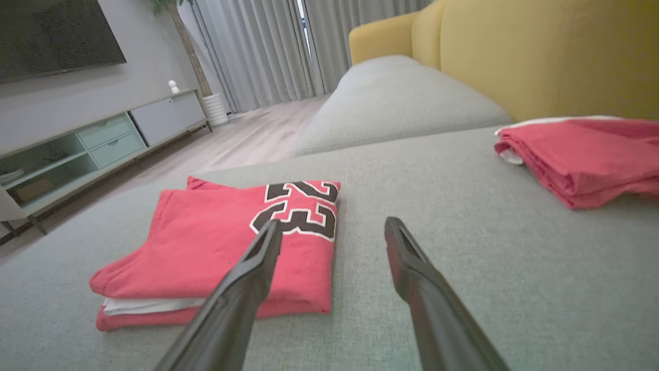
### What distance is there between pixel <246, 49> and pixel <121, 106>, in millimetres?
1874

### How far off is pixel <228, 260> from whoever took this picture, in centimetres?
20.0

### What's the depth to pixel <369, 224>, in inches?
9.6

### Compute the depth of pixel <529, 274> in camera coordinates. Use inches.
6.8

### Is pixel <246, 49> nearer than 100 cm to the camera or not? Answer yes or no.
no

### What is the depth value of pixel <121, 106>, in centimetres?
224.7

